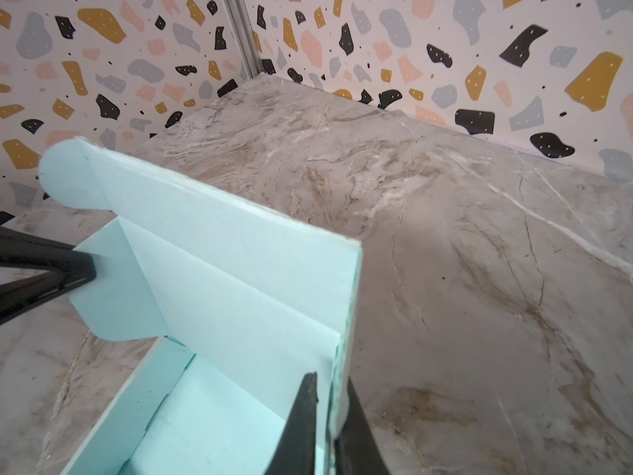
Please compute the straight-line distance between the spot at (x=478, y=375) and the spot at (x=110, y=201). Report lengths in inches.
10.6 inches
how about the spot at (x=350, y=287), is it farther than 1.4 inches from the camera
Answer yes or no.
Yes
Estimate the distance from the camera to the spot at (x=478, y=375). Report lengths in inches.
8.0 inches
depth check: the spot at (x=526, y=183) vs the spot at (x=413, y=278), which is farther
The spot at (x=526, y=183)
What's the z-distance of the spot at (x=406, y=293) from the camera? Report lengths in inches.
9.9 inches
